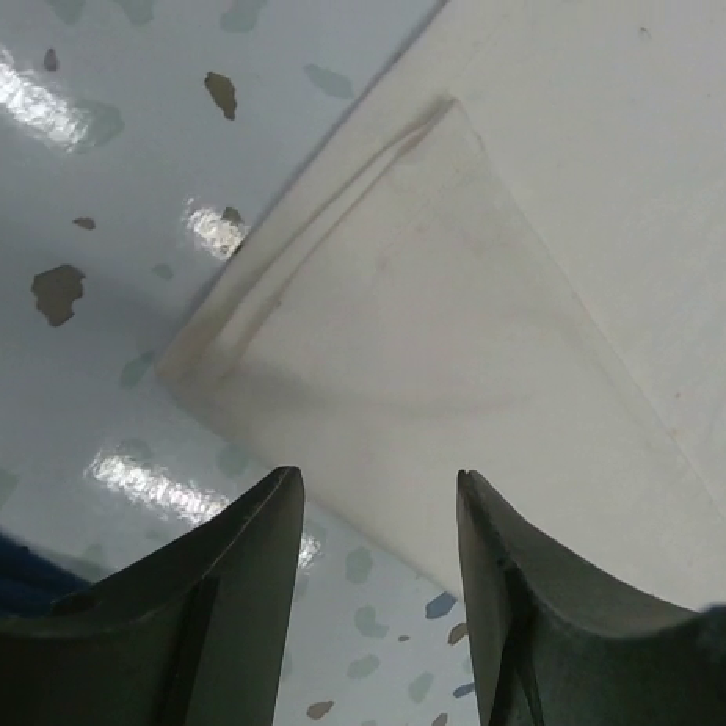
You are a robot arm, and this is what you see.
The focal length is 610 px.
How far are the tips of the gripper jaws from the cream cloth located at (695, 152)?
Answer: About 21.3cm
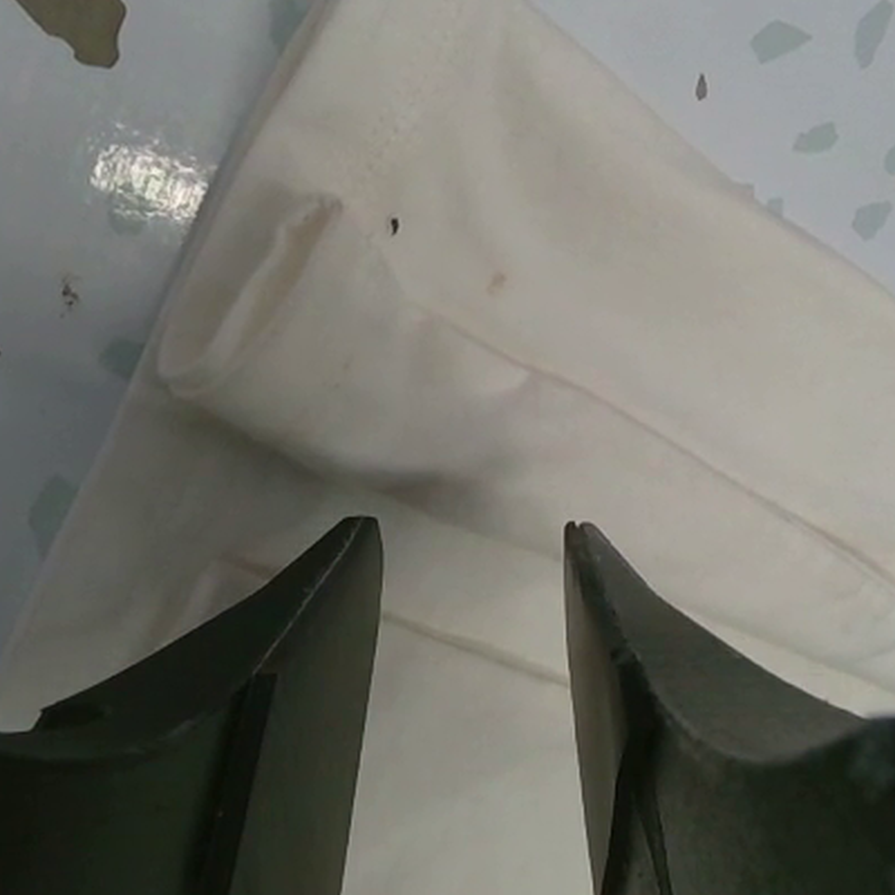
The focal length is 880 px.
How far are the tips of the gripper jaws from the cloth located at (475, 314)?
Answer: About 4.3cm
